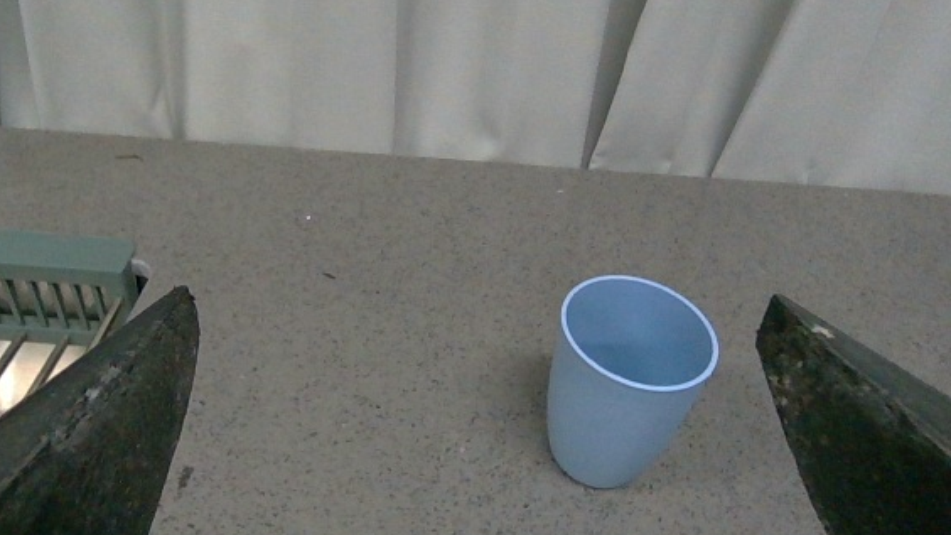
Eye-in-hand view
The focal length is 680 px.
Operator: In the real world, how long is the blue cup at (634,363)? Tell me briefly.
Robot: It measures roughly 11.4 cm.
